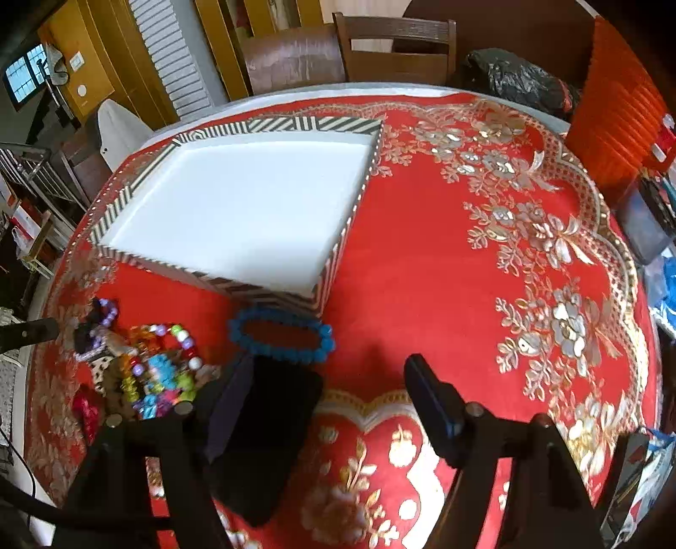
| the spot at (422, 362) depth value | 101 millimeters |
| larger camera distance the round bench at (423, 262) or the spot at (303, 474) | the round bench at (423, 262) |
| camera depth of the spot at (418, 369) | 98 millimeters |
| range the round bench at (423, 262) to the spot at (303, 474) | 175 millimeters |
| the spot at (496, 322) camera depth | 160 millimeters |
| the spot at (156, 365) z-depth | 140 millimeters |
| the spot at (333, 380) depth from viewpoint | 160 millimeters |
| measured depth of the spot at (183, 370) | 159 millimeters |
